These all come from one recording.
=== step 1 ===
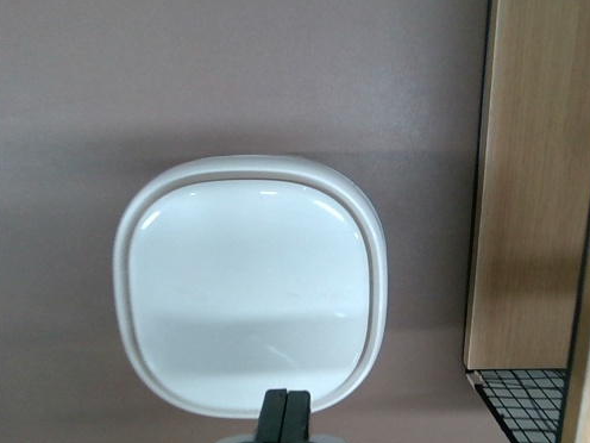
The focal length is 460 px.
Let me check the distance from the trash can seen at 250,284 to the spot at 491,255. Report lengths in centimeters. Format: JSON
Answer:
{"estimate_cm": 20.3}
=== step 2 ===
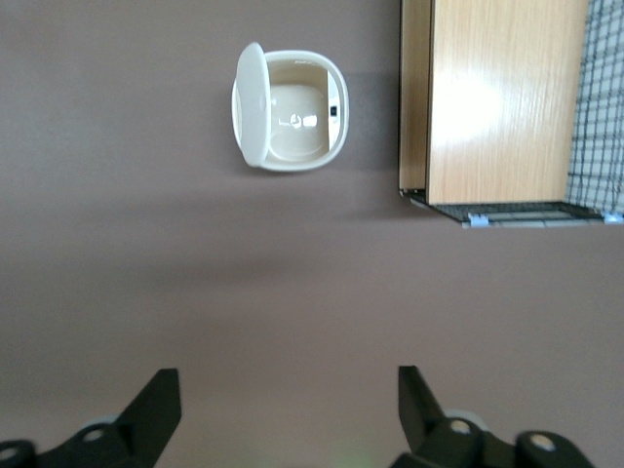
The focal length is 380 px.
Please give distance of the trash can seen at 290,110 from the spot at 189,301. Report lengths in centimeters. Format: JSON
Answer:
{"estimate_cm": 34.6}
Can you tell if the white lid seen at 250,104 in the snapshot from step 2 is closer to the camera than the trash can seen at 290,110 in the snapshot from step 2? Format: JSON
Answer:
{"estimate": true}
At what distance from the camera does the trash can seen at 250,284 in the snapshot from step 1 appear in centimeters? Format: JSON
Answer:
{"estimate_cm": 22.2}
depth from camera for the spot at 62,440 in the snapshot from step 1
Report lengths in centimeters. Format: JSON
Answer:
{"estimate_cm": 39.7}
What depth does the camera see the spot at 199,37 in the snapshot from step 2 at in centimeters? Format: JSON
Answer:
{"estimate_cm": 53.4}
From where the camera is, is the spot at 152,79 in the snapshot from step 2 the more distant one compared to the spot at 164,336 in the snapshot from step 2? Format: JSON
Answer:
{"estimate": false}
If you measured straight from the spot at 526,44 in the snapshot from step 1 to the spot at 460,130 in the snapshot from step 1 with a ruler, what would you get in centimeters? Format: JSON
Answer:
{"estimate_cm": 6.9}
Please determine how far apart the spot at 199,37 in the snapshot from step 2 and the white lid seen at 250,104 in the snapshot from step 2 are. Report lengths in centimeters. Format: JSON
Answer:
{"estimate_cm": 20.3}
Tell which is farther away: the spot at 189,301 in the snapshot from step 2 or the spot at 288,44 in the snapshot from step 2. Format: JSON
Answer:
{"estimate": "spot at 189,301 in the snapshot from step 2"}
